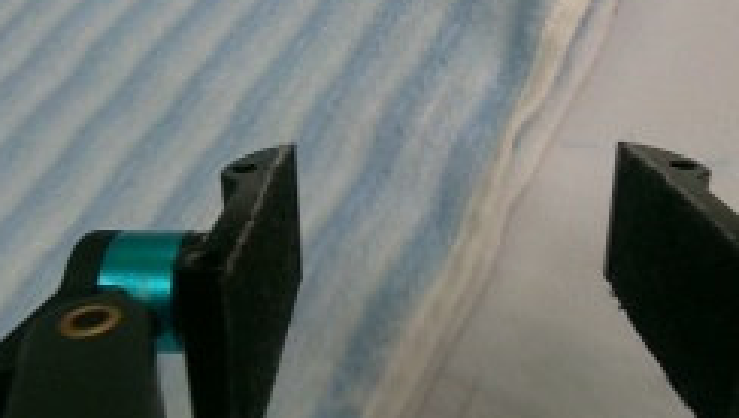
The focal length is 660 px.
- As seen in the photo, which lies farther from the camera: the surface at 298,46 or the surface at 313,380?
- the surface at 298,46
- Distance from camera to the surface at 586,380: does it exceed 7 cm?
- yes
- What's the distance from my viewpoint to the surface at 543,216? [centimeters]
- approx. 14.0 cm
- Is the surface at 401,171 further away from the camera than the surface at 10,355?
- yes
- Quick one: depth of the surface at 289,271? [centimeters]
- approx. 10.0 cm
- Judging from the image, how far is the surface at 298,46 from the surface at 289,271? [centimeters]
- approx. 9.8 cm
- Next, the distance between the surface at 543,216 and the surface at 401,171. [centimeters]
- approx. 3.4 cm
